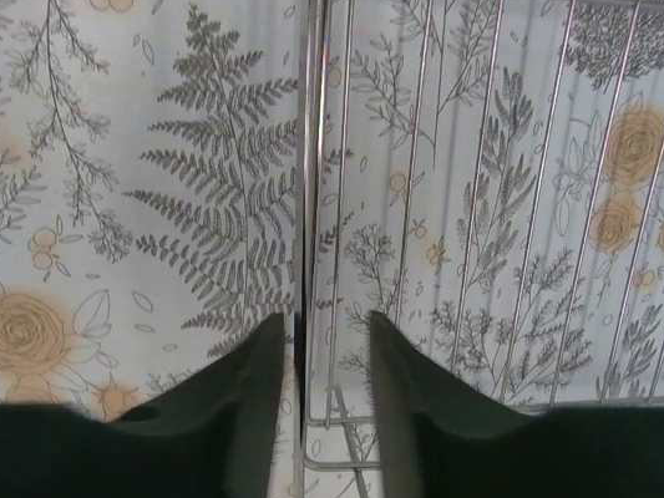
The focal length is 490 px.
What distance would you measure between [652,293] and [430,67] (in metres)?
0.183

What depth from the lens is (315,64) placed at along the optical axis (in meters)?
0.213

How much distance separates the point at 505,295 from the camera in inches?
10.24

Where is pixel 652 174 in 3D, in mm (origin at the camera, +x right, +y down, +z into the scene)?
(169, -39, 256)

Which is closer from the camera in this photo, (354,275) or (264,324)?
(264,324)

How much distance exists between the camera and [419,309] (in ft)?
0.830

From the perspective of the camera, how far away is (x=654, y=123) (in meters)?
0.249

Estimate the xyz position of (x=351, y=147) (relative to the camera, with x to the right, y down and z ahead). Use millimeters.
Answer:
(9, -47, 226)

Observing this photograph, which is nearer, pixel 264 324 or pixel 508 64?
pixel 264 324

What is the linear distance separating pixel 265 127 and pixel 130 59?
0.200 ft

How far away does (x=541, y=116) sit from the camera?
238 mm

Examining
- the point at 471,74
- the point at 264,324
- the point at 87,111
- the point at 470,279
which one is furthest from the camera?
the point at 470,279

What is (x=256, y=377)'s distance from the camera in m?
0.092

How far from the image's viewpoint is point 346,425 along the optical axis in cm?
26.4

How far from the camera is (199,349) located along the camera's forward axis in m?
0.239

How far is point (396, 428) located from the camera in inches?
2.90

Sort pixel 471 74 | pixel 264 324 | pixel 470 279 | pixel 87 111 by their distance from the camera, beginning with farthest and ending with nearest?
1. pixel 470 279
2. pixel 471 74
3. pixel 87 111
4. pixel 264 324

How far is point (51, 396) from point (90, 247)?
0.078 meters

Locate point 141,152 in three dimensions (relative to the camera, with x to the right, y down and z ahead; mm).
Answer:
(-82, -42, 211)

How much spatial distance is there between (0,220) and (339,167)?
0.149m

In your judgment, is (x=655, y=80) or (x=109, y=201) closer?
(x=109, y=201)

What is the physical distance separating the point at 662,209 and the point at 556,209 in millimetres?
64

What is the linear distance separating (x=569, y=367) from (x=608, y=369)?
0.026m
